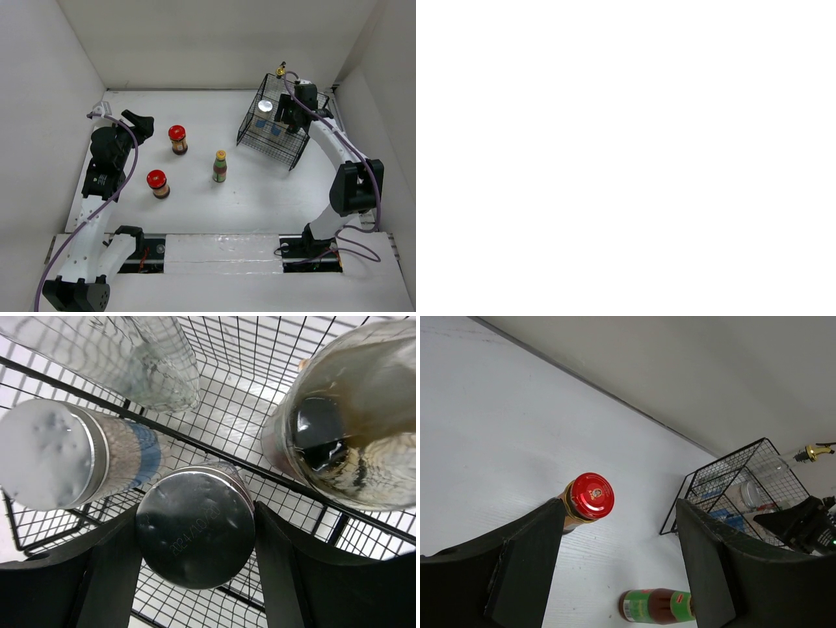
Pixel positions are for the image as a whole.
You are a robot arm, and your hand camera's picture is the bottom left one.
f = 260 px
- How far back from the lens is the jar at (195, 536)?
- about 4.6 in
